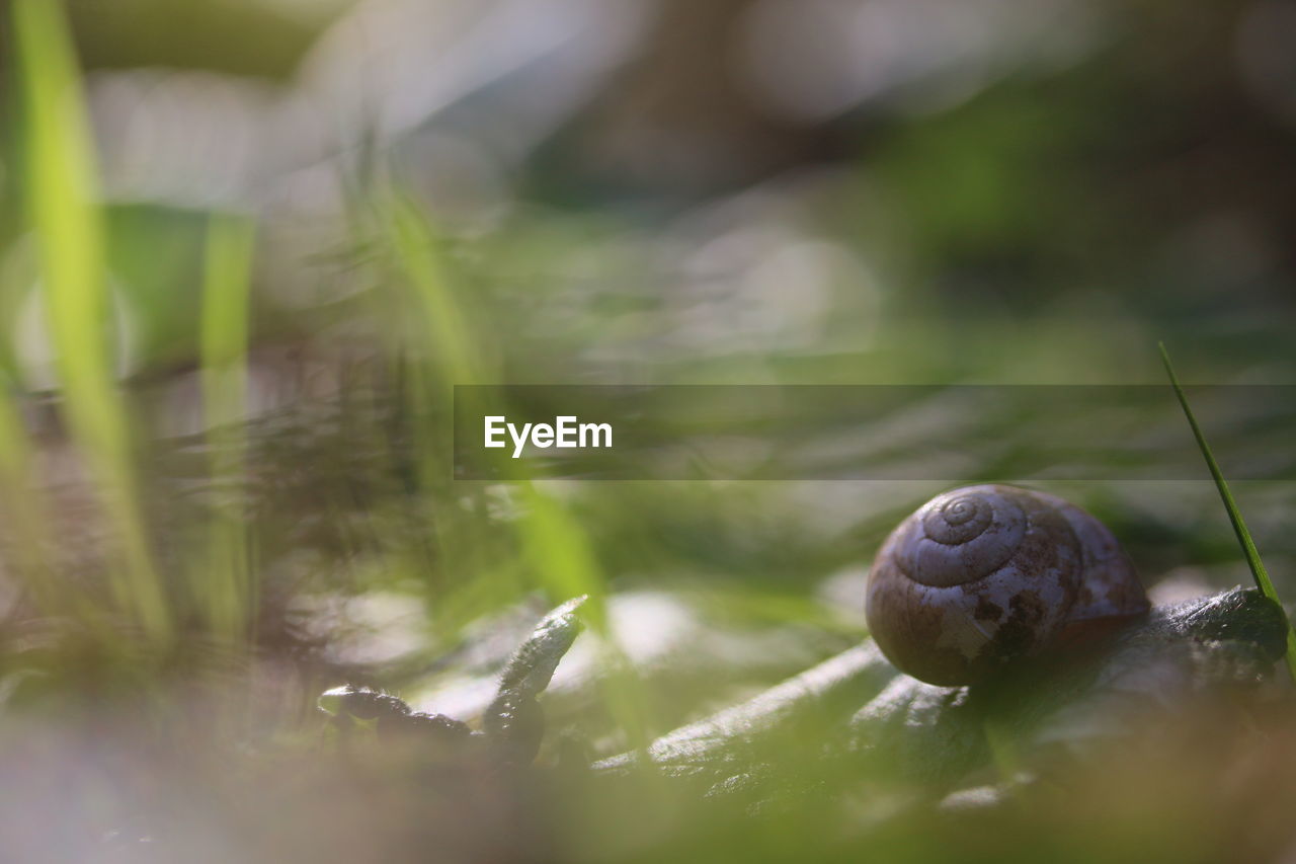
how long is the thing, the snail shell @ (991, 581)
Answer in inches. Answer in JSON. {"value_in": 0.8}
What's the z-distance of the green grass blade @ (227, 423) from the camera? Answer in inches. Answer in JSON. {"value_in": 4.6}
